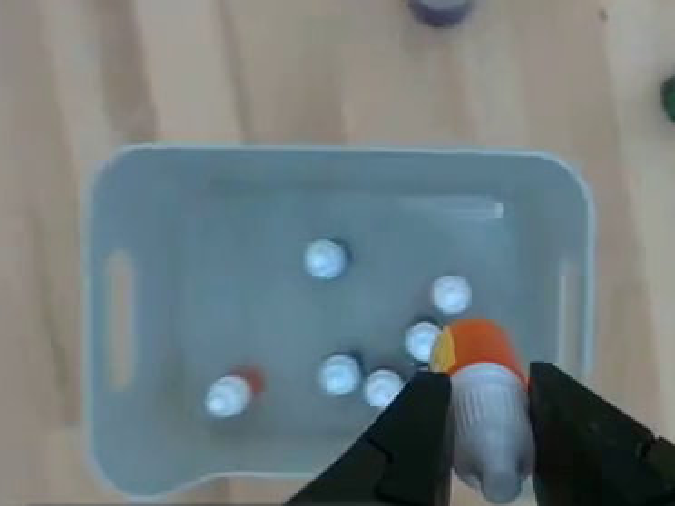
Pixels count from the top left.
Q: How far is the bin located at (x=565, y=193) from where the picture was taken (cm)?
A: Its depth is about 24 cm.
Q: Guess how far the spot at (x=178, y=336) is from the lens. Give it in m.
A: Looks like 0.32 m.
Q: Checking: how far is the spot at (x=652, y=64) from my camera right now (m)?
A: It's 0.29 m away.
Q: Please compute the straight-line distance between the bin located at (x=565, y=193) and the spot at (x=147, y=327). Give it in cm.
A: It comes to 20 cm.
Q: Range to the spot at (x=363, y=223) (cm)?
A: It's roughly 31 cm from the lens.
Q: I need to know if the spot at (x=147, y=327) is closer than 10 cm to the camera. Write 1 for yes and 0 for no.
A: 0
